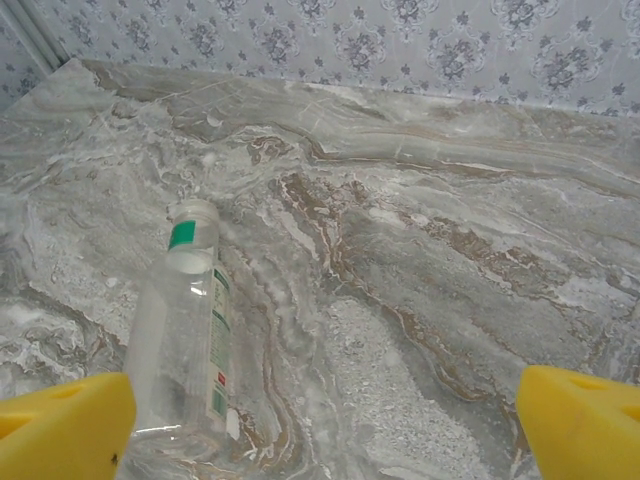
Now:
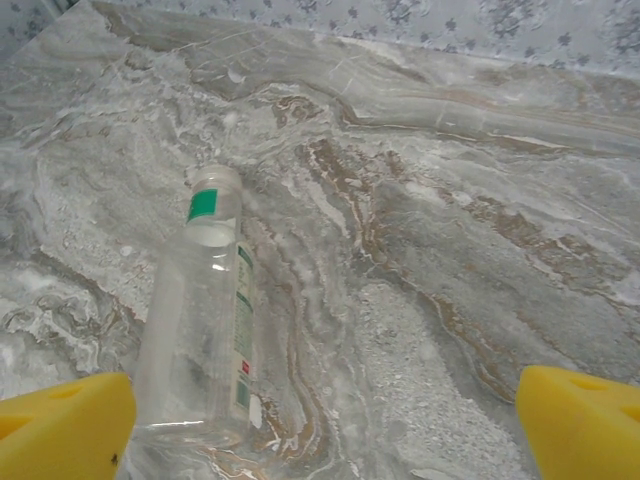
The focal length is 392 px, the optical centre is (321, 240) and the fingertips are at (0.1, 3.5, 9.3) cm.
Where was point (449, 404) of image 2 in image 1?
[413, 406]
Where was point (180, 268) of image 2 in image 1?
[162, 295]
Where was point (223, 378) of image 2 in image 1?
[203, 394]
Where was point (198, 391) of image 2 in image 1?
[179, 409]
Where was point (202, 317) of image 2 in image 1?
[183, 339]
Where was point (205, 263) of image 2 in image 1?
[185, 289]
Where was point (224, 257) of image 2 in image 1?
[202, 283]
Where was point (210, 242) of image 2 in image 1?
[190, 270]
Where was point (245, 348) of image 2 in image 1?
[221, 361]
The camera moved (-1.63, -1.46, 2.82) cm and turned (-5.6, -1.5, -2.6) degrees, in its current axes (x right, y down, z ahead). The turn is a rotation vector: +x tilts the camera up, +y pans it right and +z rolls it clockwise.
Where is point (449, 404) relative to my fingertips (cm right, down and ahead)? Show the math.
In image 1: (413, 406)
Lens distortion: small
With the camera's turn undone = (413, 406) rotated by (5.6, 1.5, 2.6) degrees = (414, 367)
Shift in y = 367 - 404 = -37 px
Pixels from centre = 367 - 240 = 127 px
Depth = (focal length * move down - pixels from centre * move ahead) / shift = (392 * (-1.46) - 127 * 2.82) / (-37) = (-572.32 - 358.14) / (-37) = -930.46 / (-37) = 25.1 cm
Right of the camera = (x - centre x) * depth / focal length = (449 - 321) * 25.1 / 392 = 8.2 cm
Down from the camera = (y - centre y) * depth / focal length = (404 - 240) * 25.1 / 392 = 10.5 cm
From the fingertips = (right, down, depth) - fingertips = (8.2, 10.5, 25.1) - (0.1, 3.5, 9.3) = (8.1, 7.0, 15.8) cm
Would the fingertips close on that exact spot? no
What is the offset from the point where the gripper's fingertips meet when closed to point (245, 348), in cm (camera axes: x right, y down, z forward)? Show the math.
In image 1: (221, 361)
Lens distortion: small
With the camera's turn undone = (221, 361) rotated by (5.6, 1.5, 2.6) degrees = (230, 315)
Shift in y = 315 - 348 = -33 px
Pixels from centre = 315 - 240 = 75 px
Depth = (focal length * move down - pixels from centre * move ahead) / shift = (392 * (-1.46) - 75 * 2.82) / (-33) = (-572.32 - 211.5) / (-33) = -783.82 / (-33) = 23.8 cm
Right of the camera = (x - centre x) * depth / focal length = (245 - 321) * 23.8 / 392 = -4.6 cm
Down from the camera = (y - centre y) * depth / focal length = (348 - 240) * 23.8 / 392 = 6.6 cm
From the fingertips = (right, down, depth) - fingertips = (-4.6, 6.6, 23.8) - (0.1, 3.5, 9.3) = (-4.7, 3.1, 14.5) cm
Would the fingertips close on that exact spot? no
